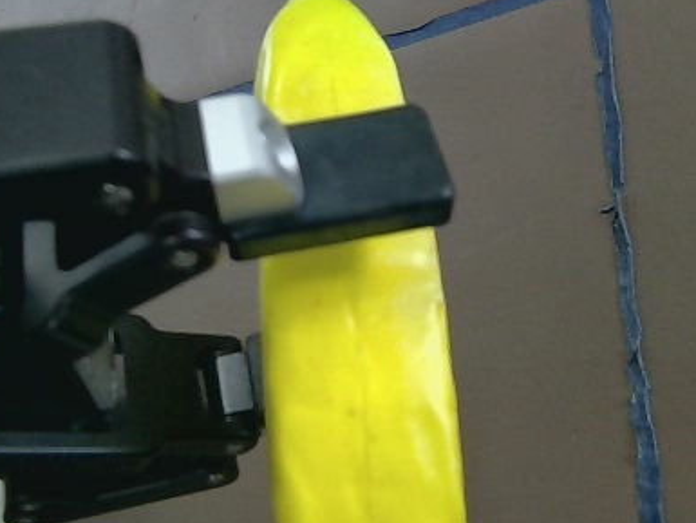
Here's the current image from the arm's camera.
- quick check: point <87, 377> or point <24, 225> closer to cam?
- point <24, 225>
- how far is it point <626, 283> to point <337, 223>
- about 26.0cm
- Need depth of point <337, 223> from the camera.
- about 12.8cm
